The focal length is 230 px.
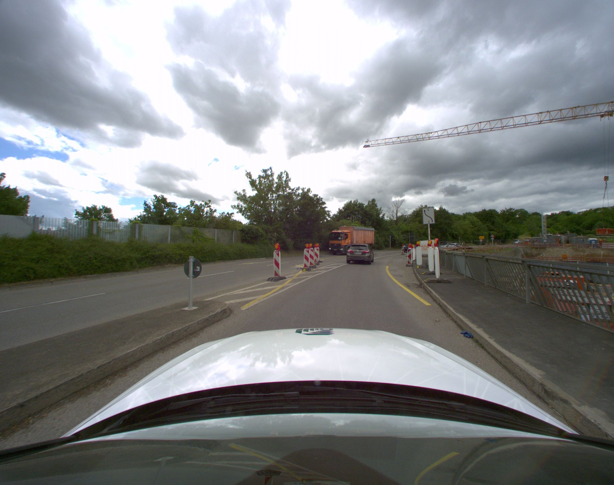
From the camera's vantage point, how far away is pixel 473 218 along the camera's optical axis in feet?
259

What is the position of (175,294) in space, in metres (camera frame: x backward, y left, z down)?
(-6.64, 3.92, 1.50)

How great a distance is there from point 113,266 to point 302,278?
368 inches

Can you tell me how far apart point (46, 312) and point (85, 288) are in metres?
3.38

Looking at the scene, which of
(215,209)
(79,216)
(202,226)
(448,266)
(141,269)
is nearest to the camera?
(141,269)

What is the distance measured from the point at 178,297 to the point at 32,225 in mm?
9188

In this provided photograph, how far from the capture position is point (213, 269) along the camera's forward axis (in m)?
12.8

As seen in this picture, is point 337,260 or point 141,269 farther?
point 337,260

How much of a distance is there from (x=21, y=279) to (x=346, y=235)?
1060 inches

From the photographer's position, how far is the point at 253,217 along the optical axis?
1035 inches

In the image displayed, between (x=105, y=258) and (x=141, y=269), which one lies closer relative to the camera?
(x=105, y=258)

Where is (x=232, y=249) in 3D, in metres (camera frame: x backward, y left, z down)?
(-18.90, 6.44, 0.64)

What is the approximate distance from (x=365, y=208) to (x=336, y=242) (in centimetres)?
2423

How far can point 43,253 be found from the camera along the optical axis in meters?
9.26

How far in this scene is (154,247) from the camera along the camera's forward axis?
1345 cm

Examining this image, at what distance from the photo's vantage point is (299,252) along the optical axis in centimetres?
2966

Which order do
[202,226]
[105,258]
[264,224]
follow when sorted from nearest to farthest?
[105,258] → [202,226] → [264,224]

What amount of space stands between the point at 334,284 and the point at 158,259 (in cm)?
1082

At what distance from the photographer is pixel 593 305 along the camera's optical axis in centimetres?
1637

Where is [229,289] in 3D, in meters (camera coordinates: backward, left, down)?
(-7.25, 2.58, 1.49)

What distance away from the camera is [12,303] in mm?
5687

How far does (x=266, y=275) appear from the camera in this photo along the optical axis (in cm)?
1051

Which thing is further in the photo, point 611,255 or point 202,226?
point 611,255
